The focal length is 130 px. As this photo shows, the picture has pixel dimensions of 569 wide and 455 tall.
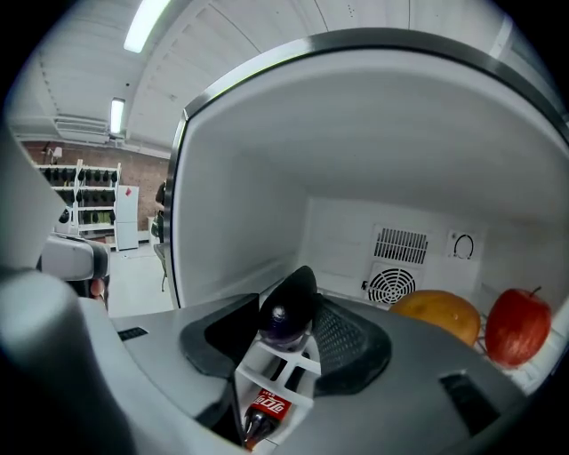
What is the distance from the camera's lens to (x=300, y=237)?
0.726 ft

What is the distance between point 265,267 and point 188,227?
0.098 metres

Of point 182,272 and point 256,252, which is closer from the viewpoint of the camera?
point 182,272

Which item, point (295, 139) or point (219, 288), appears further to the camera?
point (219, 288)

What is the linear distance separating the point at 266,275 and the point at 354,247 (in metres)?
0.148

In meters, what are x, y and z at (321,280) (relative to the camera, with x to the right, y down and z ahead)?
(0.066, 0.097, 0.230)

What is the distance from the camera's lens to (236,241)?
106 mm

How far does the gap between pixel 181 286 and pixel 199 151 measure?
87 mm

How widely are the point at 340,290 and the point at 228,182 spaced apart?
0.772 feet

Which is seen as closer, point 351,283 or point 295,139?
point 295,139

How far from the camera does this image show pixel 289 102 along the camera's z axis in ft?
0.138

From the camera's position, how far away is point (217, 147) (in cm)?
7.3

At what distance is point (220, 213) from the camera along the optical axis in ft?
0.291

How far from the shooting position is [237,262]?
0.112 meters

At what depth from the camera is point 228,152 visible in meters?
0.081

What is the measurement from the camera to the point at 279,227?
0.158 meters

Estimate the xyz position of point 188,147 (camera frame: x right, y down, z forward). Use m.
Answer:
(-0.056, -0.047, 0.062)
